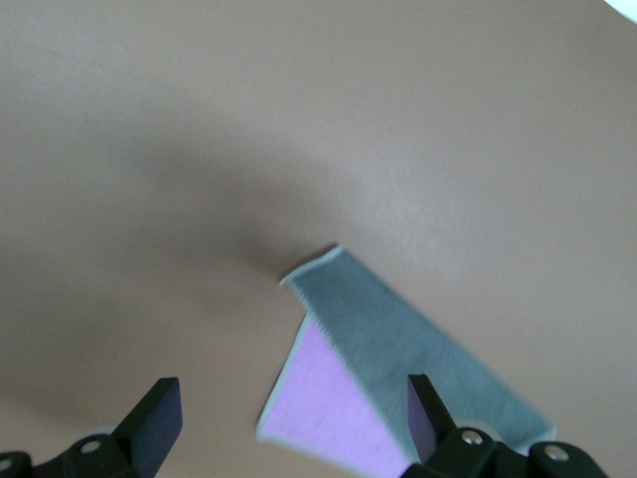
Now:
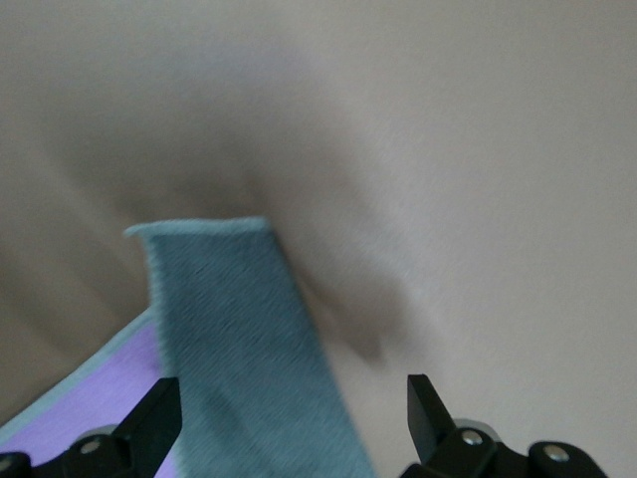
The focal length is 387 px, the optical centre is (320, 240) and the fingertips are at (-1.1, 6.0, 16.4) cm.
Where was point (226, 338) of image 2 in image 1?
[350, 311]
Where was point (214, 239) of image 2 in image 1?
[322, 267]
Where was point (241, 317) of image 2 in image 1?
[352, 298]
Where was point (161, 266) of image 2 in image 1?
[303, 291]
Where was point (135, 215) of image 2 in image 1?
[281, 273]
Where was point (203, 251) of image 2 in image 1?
[320, 275]
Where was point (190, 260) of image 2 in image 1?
[315, 282]
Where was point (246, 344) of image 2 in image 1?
[361, 310]
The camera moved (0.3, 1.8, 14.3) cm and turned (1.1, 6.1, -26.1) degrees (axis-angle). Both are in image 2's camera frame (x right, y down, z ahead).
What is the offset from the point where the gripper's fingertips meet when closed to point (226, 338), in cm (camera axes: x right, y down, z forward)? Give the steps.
Match in image 1: (350, 311)
Lens distortion: small
Without the rotation = (350, 311) rotated by (-1.1, -6.1, 26.1) degrees = (274, 315)
Disparity in x = 274 - 226 = 48 px
Pixels from centre = 274 - 320 = -46 px
Depth = (focal length · move right - pixels from centre · move ahead) / disparity = (387 · 0.3 - (-46) · 14.3) / 48 = (116.1 - (-657.8)) / 48 = 773.9 / 48 = 16.1 cm
Right of the camera = (x - centre x) · depth / focal length = (226 - 320) · 16.1 / 387 = -3.9 cm
Down from the camera = (y - centre y) · depth / focal length = (338 - 240) · 16.1 / 387 = 4.1 cm
Offset = (right, down, depth) - fingertips = (-3.9, 4.1, 16.1) - (-1.1, 6.0, 16.4) = (-2.8, -1.9, -0.3) cm
Between the fingers? no
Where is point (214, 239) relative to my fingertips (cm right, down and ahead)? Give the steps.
Match in image 1: (322, 267)
Lens distortion: small
Without the rotation = (322, 267) rotated by (-1.1, -6.1, 26.1) degrees = (268, 263)
Disparity in x = 268 - 214 = 54 px
Pixels from centre = 268 - 320 = -52 px
Depth = (focal length · move right - pixels from centre · move ahead) / disparity = (387 · 0.3 - (-52) · 14.3) / 54 = (116.1 - (-743.6)) / 54 = 859.7 / 54 = 15.9 cm
Right of the camera = (x - centre x) · depth / focal length = (214 - 320) · 15.9 / 387 = -4.4 cm
Down from the camera = (y - centre y) · depth / focal length = (239 - 240) · 15.9 / 387 = 0.0 cm
Offset = (right, down, depth) - fingertips = (-4.4, 0.0, 15.9) - (-1.1, 6.0, 16.4) = (-3.3, -6.0, -0.5) cm
Between the fingers? no
